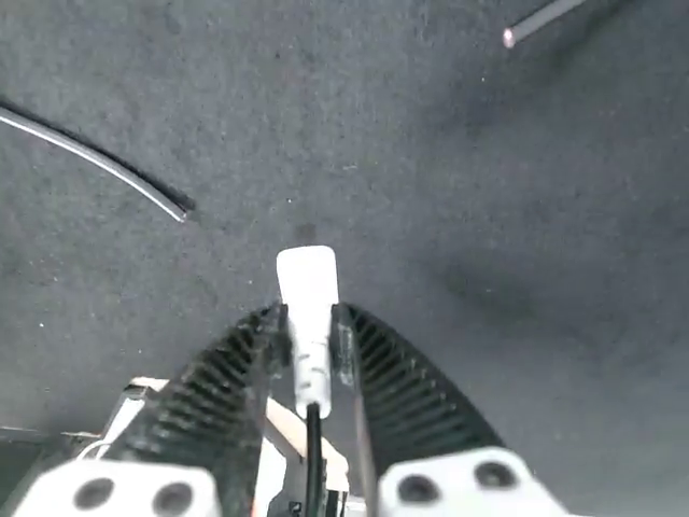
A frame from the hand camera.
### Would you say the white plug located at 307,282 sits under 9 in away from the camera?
yes

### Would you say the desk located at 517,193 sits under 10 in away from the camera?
yes

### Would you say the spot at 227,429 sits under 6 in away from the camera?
yes

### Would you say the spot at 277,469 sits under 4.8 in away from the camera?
no

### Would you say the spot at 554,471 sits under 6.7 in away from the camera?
no

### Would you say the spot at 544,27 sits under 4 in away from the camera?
no

